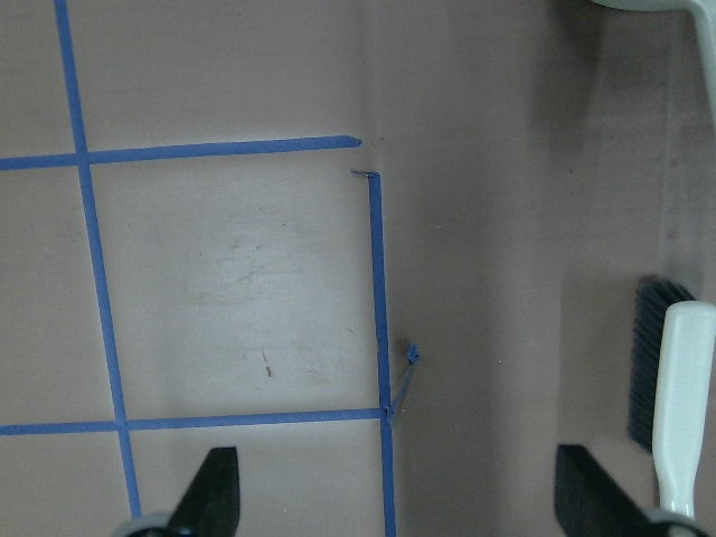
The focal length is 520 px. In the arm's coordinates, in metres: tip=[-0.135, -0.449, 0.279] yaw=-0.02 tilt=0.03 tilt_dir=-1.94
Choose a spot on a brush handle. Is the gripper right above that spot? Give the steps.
Brush handle: at (689, 323)
Where the gripper would land: (381, 290)
Error right in the picture ≈ 0.230 m
Error up in the picture ≈ -0.020 m
Picture right, in the arm's axes = (cos(yaw), sin(yaw)) = (cos(-0.02), sin(-0.02)) = (1.000, -0.020)
Picture up, in the arm's axes = (-sin(yaw), cos(yaw)) = (0.020, 1.000)
Move = error right × picture right + error up × picture up = 0.230 × (1.000, -0.020) + (-0.020) × (0.020, 1.000) = (0.230, -0.025) m
New position = tip + move = (-0.135, -0.449) + (0.230, -0.025) = (0.095, -0.474) m
Length of the move = √(0.230² + (-0.025)²) = 0.231 m
Lined up (within 0.02 m)? 0.231 ≥ 0.02, so no
